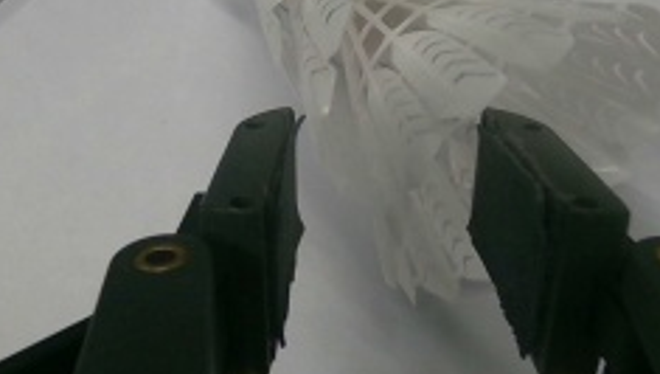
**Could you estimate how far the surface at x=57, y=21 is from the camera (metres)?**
0.200 metres

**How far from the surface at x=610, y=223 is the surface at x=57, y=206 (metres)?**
0.145 metres

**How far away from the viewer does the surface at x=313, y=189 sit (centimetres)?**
15.1 centimetres

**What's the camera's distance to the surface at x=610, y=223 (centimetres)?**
7.0 centimetres

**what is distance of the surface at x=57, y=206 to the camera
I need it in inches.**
6.6 inches

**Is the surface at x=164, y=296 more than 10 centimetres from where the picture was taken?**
no

